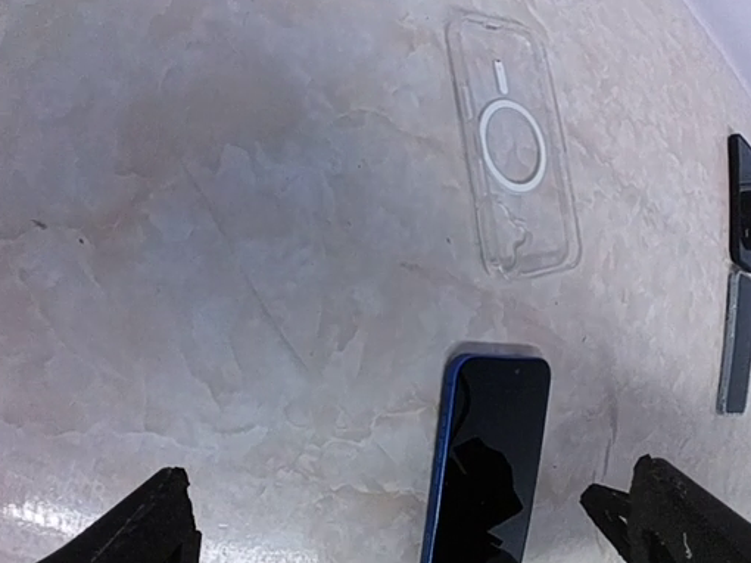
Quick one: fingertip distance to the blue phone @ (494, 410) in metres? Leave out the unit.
0.180
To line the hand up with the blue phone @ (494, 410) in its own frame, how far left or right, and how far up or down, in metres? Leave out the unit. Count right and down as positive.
(0.047, 0.109)
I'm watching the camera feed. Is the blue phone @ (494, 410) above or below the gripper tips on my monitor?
above
